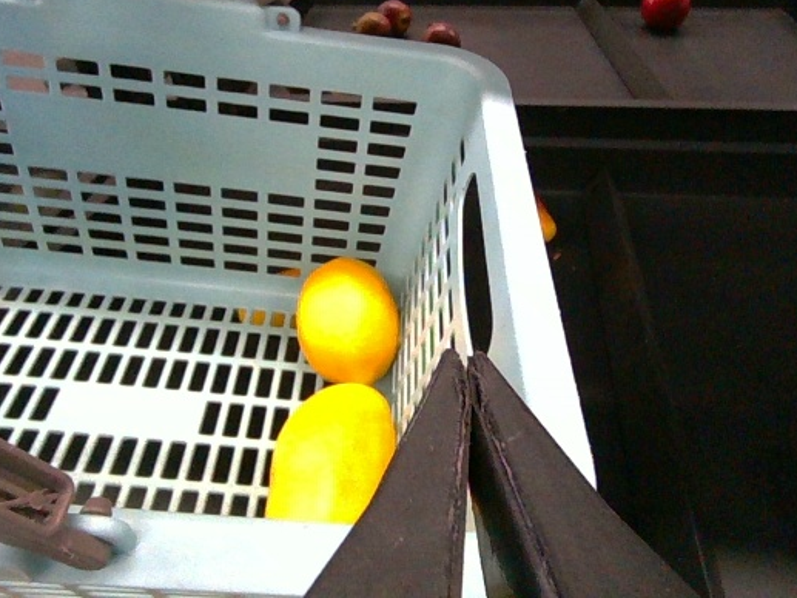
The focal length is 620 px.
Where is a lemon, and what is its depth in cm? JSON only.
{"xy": [347, 318], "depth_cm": 36.7}
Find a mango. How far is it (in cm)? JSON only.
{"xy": [327, 452], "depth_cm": 30.7}
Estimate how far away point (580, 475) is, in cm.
7.2
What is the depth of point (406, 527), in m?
0.063
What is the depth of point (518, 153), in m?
0.284
